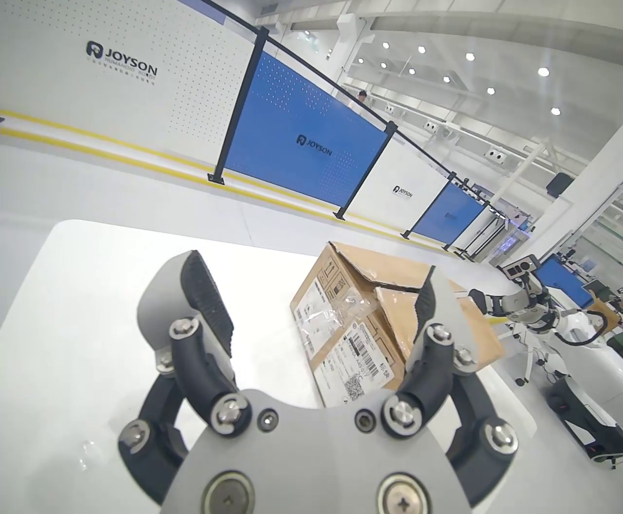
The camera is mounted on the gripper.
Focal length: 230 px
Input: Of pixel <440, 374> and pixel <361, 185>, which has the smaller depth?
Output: pixel <440, 374>
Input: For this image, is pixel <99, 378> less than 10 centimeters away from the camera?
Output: no
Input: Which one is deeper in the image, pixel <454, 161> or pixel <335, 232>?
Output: pixel <454, 161>
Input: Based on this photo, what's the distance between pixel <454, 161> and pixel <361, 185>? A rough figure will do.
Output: 468 centimeters
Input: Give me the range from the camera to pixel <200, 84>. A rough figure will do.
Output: 161 centimeters
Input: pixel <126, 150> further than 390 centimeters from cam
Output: no
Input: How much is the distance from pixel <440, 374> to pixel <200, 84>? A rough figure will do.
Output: 219 centimeters
